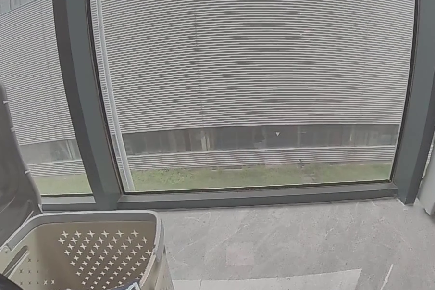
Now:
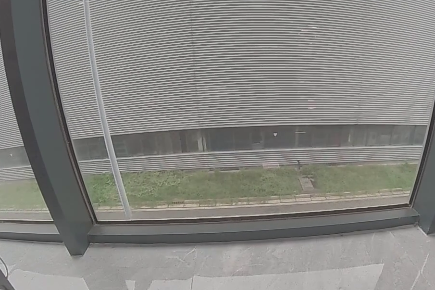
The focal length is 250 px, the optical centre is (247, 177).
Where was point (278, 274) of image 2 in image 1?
[276, 230]
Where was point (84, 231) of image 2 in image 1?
[114, 199]
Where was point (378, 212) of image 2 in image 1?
[362, 185]
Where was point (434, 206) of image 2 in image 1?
[409, 179]
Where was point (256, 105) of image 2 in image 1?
[257, 93]
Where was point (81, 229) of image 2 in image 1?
[111, 198]
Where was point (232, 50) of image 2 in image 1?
[238, 50]
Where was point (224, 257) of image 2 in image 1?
[232, 219]
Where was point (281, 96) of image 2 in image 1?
[278, 87]
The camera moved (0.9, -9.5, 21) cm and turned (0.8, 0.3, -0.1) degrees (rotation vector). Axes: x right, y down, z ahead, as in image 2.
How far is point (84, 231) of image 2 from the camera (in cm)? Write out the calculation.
In image 1: (114, 199)
Lens distortion: too large to triangulate
Estimated depth ≈ 89.7 cm
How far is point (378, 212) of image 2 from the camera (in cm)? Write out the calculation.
In image 1: (362, 185)
Lens distortion: too large to triangulate
Estimated depth ≈ 104.6 cm
